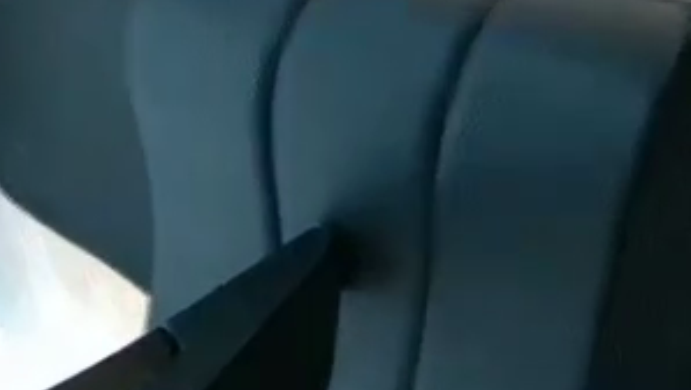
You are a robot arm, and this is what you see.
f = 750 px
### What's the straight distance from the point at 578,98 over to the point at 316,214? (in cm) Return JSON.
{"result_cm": 4.8}

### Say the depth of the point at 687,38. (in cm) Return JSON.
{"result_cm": 8.8}

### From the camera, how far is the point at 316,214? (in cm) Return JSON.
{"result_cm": 12.1}

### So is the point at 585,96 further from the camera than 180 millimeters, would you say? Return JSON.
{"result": false}

